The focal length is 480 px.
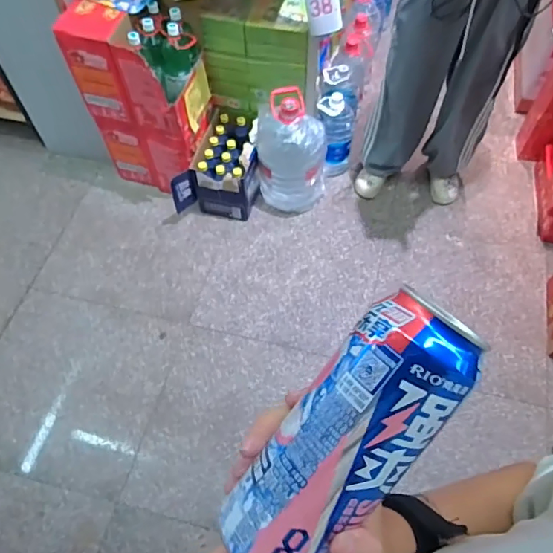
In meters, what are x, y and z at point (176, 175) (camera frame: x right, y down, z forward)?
(-0.370, -0.369, 1.847)

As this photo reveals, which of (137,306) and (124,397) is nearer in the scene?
(124,397)

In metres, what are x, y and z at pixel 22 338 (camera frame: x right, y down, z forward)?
(-0.877, 0.222, 1.705)

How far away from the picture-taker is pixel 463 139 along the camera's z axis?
180.8 centimetres

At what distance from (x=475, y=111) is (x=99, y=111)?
4.313ft

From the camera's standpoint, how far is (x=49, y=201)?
206.3cm

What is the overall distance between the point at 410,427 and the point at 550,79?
2.23 metres

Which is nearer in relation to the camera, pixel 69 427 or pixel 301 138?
pixel 69 427

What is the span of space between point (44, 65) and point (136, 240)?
0.74 metres

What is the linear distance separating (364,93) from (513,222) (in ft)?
3.08

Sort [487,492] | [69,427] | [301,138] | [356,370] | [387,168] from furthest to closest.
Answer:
[387,168] > [301,138] > [69,427] > [487,492] > [356,370]

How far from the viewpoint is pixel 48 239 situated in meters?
1.95

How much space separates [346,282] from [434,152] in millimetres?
607

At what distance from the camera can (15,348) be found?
5.543ft

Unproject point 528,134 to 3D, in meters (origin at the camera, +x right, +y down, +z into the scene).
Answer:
(1.147, -0.639, 2.184)

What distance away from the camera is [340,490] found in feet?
0.72

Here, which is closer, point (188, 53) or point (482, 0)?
point (482, 0)

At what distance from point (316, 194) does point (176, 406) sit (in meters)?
0.98

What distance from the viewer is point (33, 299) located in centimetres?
178.9

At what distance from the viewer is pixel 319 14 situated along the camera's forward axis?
4.959 feet

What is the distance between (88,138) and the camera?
2.12 meters

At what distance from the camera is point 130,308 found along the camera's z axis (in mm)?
1744

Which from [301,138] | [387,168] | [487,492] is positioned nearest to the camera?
[487,492]
